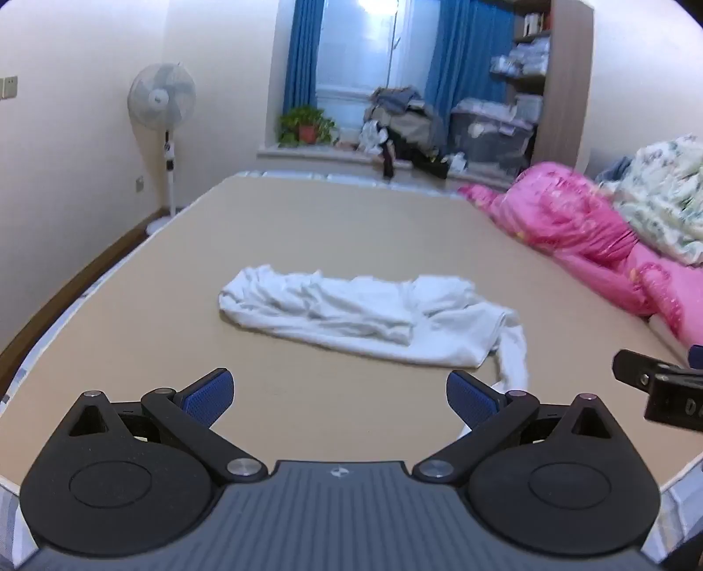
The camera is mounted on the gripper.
- distance from camera to the surface at column 230, row 132 (m): 1.92
- the surface at column 514, row 212 depth (m): 1.21
- the surface at column 192, row 167 z distance from camera (m): 1.98
